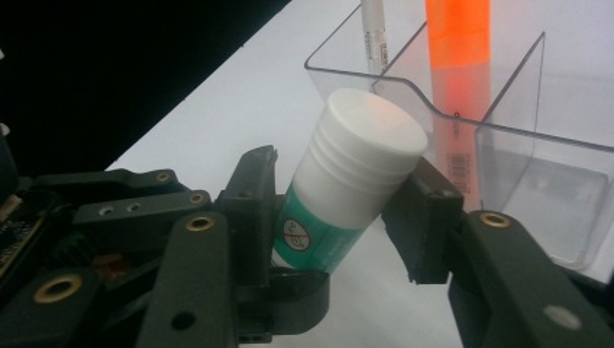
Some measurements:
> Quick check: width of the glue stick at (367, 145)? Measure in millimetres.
Roughly 25 millimetres
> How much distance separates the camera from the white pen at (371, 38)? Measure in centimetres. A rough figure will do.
Roughly 17 centimetres
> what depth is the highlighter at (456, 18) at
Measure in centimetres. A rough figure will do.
Roughly 13 centimetres
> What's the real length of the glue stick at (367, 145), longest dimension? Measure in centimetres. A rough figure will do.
Roughly 6 centimetres
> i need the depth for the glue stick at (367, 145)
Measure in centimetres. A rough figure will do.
Roughly 7 centimetres
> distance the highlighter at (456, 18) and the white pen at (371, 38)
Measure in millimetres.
Roughly 50 millimetres
